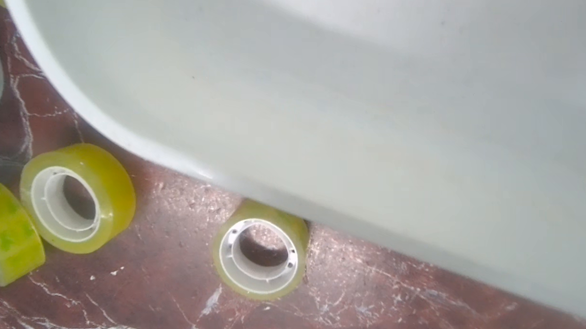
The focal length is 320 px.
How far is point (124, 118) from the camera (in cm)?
8.4
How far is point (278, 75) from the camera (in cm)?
13.2
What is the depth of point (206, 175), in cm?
8.1
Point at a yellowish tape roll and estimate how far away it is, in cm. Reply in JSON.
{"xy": [76, 233], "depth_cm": 15.9}
